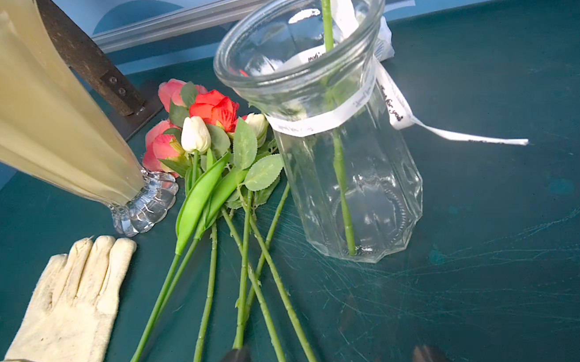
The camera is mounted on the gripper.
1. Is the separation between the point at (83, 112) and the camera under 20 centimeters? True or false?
False
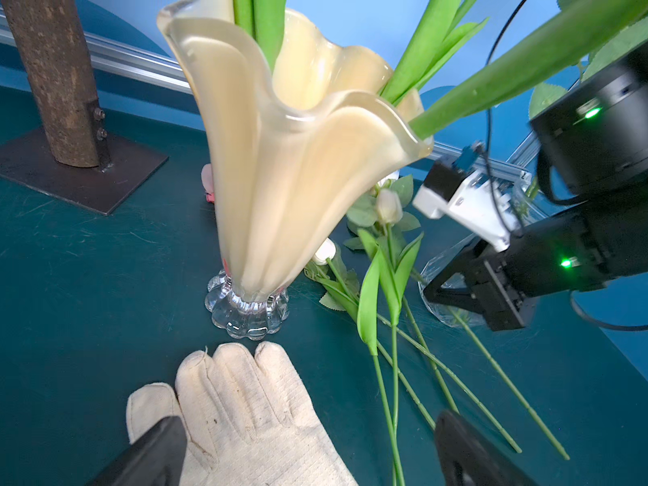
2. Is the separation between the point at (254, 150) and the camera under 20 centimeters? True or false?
True
